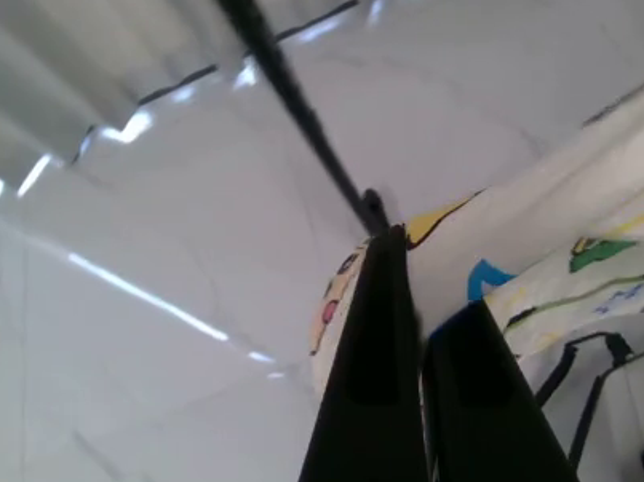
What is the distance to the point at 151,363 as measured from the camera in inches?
46.30

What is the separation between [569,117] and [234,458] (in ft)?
3.27

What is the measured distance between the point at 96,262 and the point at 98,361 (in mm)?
262

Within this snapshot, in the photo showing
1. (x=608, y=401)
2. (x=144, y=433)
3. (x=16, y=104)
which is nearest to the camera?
(x=608, y=401)

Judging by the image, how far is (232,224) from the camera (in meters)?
1.26

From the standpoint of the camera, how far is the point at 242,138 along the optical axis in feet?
4.49

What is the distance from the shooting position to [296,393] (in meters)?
1.03

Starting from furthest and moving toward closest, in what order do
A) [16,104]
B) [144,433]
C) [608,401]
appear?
[16,104] → [144,433] → [608,401]

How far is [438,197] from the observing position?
1113mm

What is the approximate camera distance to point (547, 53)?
117.7 centimetres

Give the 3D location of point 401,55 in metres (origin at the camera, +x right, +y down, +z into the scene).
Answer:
(0.205, -0.470, 1.313)

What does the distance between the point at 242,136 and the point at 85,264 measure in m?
0.51

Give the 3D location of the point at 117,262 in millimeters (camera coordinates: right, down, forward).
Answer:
(-504, 55, 1329)

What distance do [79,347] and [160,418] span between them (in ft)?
0.99

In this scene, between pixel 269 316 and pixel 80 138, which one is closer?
pixel 269 316

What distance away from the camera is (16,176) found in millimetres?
1532

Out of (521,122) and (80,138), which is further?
(80,138)

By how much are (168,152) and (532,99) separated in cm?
92.9

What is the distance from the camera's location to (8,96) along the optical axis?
1.35 meters

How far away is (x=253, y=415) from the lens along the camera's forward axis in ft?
3.42

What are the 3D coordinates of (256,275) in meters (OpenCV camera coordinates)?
(-0.144, 0.079, 1.180)

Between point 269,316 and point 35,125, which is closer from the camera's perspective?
point 269,316

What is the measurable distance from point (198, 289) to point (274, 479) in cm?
45.7
